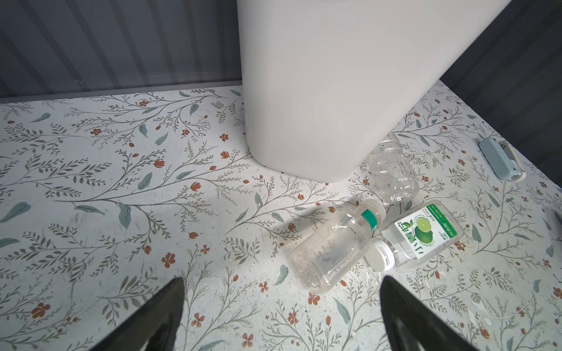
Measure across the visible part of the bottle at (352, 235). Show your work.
Real size: about 16.3 cm
Opposite edges: (299, 278), (385, 210)
Size in the image = sqrt((385 - 299)^2 + (278 - 210)^2) = 110 px
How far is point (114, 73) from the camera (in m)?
0.40
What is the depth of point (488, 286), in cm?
31.1
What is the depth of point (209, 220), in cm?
29.5
